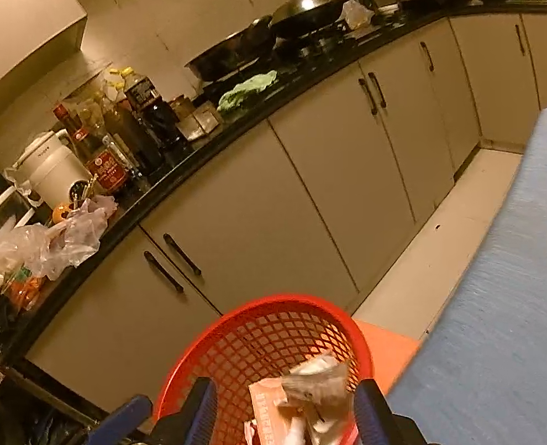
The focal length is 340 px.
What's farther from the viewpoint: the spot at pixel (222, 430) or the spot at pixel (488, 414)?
spot at pixel (222, 430)
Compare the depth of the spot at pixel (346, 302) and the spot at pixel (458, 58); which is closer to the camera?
spot at pixel (346, 302)
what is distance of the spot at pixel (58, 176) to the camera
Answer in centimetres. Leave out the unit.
75.6
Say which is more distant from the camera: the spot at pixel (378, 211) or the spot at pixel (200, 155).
spot at pixel (378, 211)
